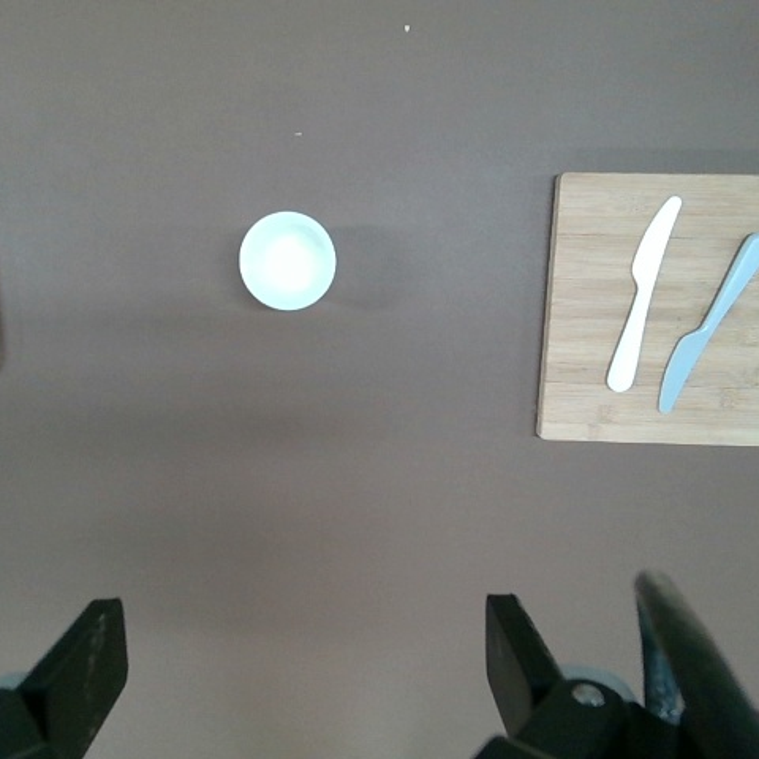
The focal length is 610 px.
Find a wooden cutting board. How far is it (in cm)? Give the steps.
Pixel: (755, 391)
Edges: (692, 443), (697, 175)
Span in pixels = √((697 − 692)² + (443 − 175)²) = 268 px
Real span ≈ 23.7 cm
Distance from the camera = focal length × real span ÷ span in pixels = 610 × 23.7 ÷ 268 = 53.9 cm
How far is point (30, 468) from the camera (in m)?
0.61
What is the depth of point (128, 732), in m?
0.66
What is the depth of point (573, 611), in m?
0.61
